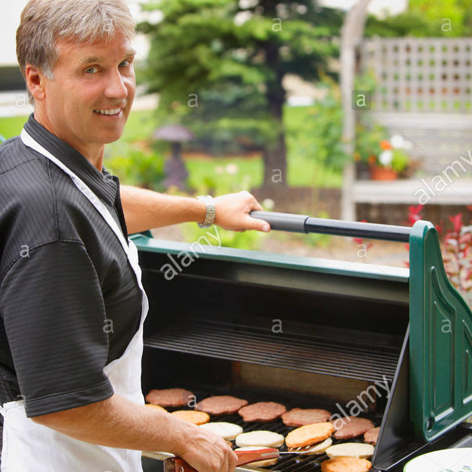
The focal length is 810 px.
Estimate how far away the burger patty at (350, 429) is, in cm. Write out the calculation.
Opposite edges: (334, 433), (374, 427)
Real size ≈ 11.9 cm
Size in the image = sqrt((374 - 334)^2 + (433 - 427)^2) = 40 px
Distance = focal length * real size / size in the image = 810 * 11.9 / 40 = 241.0 cm
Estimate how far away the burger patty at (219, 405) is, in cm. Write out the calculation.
Opposite edges: (196, 407), (248, 403)
Real size ≈ 16.4 cm
Size in the image = sqrt((248 - 196)^2 + (407 - 403)^2) = 52 px
Distance = focal length * real size / size in the image = 810 * 16.4 / 52 = 255.5 cm
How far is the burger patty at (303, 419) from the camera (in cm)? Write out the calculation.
Opposite edges: (281, 417), (331, 417)
Real size ≈ 15.1 cm
Size in the image = 331 - 281 = 50 px
Distance = focal length * real size / size in the image = 810 * 15.1 / 50 = 244.6 cm
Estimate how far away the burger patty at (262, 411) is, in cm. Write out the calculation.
Opposite edges: (237, 412), (286, 411)
Real size ≈ 14.9 cm
Size in the image = sqrt((286 - 237)^2 + (412 - 411)^2) = 49 px
Distance = focal length * real size / size in the image = 810 * 14.9 / 49 = 246.3 cm
